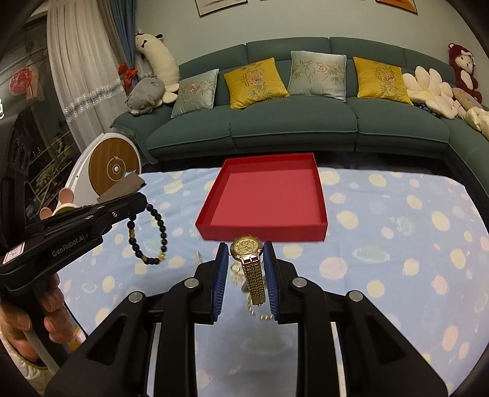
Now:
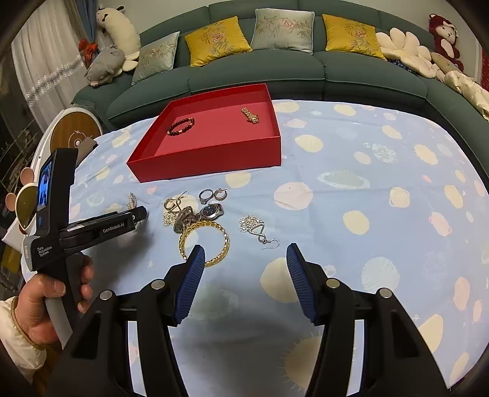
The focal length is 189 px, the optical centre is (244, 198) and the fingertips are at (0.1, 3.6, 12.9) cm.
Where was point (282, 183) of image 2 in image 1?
[326, 257]
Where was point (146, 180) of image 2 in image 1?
[210, 239]
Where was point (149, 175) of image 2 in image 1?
[213, 235]
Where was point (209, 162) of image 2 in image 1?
[269, 234]
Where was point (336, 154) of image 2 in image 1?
[367, 231]
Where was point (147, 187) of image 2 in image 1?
[212, 247]
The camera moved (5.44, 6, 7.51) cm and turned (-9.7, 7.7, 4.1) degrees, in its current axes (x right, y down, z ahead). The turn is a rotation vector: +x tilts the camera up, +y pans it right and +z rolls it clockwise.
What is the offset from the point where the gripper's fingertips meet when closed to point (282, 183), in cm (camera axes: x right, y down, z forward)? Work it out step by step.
Same point in image 1: (326, 257)
Lens distortion: too large to triangulate
Depth by eye ≈ 24.3 cm
Right of the camera = (x - centre x) * depth / focal length = (282 - 244) * 24.3 / 189 = 4.9 cm
Down from the camera = (y - centre y) * depth / focal length = (183 - 198) * 24.3 / 189 = -1.9 cm
From the fingertips = (right, down, depth) - fingertips = (4.9, -1.9, 24.3) - (0.1, 3.6, 12.9) = (4.8, -5.5, 11.4) cm
Between the fingers? no
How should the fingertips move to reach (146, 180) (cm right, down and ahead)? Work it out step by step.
Same point in image 1: (210, 239)
Lens distortion: too large to triangulate
Depth by eye ≈ 28.6 cm
Right of the camera ≈ -16.5 cm
Down from the camera ≈ -3.1 cm
From the fingertips = (right, down, depth) - fingertips = (-16.5, -3.1, 28.6) - (0.1, 3.6, 12.9) = (-16.6, -6.7, 15.7) cm
Between the fingers? no
